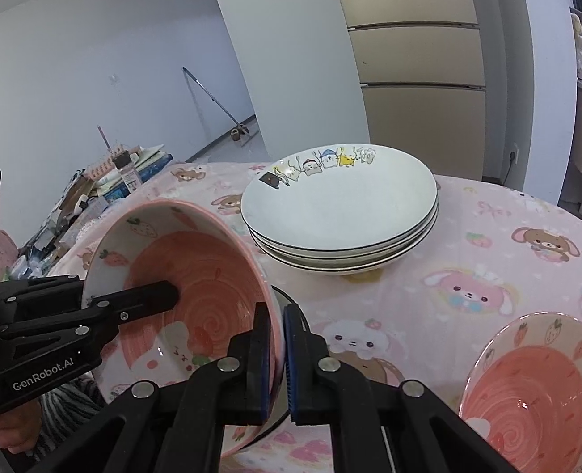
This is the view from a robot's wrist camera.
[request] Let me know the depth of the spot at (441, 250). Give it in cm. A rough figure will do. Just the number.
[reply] 24
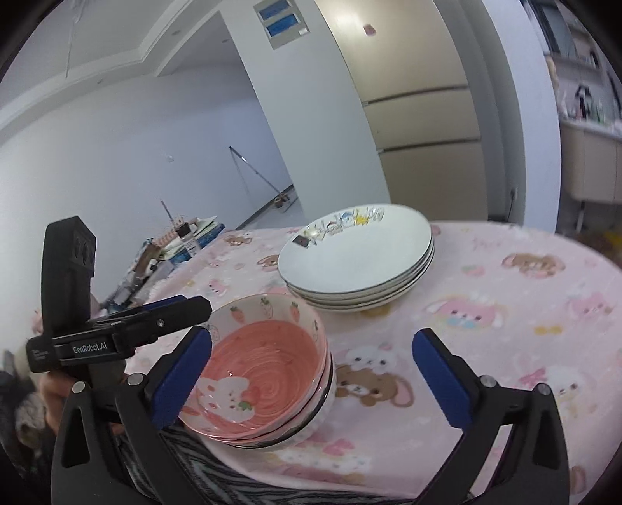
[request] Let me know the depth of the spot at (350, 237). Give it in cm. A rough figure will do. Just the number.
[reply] 36
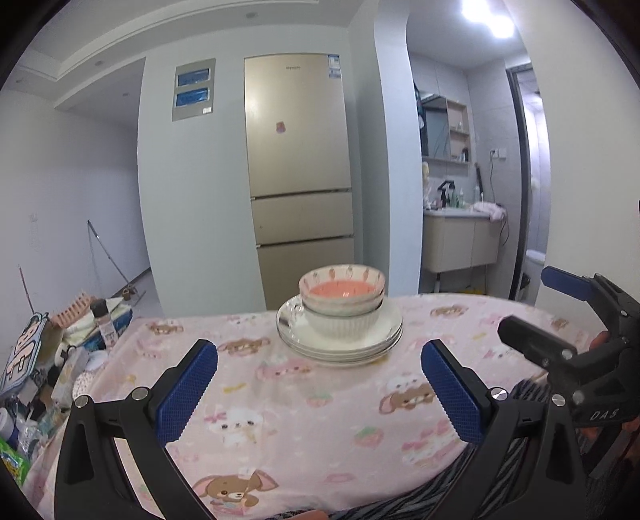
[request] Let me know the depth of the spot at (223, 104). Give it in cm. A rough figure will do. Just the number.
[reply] 136
